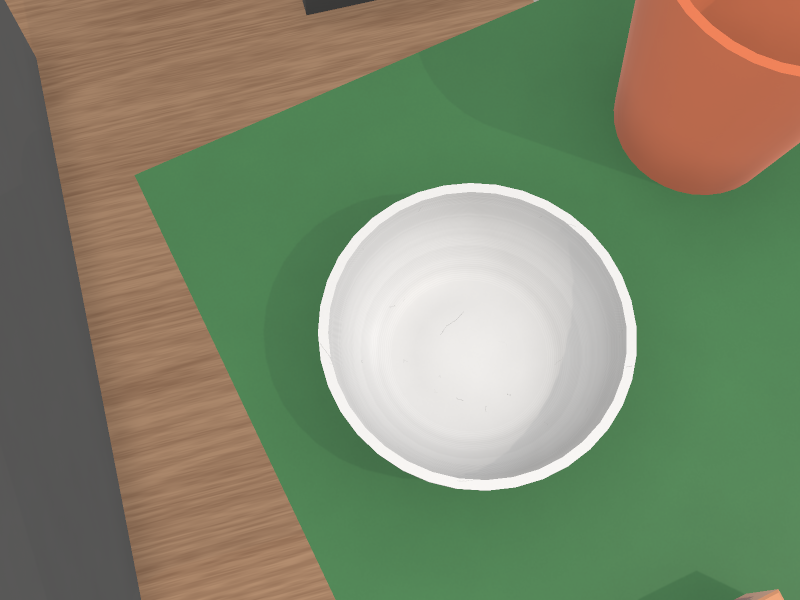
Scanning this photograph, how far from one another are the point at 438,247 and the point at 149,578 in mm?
818

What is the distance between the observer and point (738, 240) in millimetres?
368

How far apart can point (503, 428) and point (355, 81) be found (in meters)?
0.133

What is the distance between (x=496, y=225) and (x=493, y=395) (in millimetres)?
54

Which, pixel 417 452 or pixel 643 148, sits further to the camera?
pixel 643 148

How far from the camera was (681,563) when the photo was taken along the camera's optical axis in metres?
0.335

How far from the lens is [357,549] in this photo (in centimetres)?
33.3

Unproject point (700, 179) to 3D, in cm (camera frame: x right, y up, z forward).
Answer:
(9.9, 4.0, 35.7)

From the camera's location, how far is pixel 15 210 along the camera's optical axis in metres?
0.933

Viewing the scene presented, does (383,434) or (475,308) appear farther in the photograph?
(475,308)

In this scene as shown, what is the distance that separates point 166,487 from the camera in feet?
3.602

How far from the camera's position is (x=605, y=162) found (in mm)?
376

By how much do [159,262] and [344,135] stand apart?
2.729 feet

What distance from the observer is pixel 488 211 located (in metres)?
0.344

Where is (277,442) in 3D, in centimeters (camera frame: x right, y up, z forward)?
(-3.9, -4.5, 34.2)

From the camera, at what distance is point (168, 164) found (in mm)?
370

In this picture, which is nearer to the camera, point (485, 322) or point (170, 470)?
point (485, 322)

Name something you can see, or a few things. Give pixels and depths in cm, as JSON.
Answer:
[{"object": "bowl", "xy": [477, 336], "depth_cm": 35.0}]
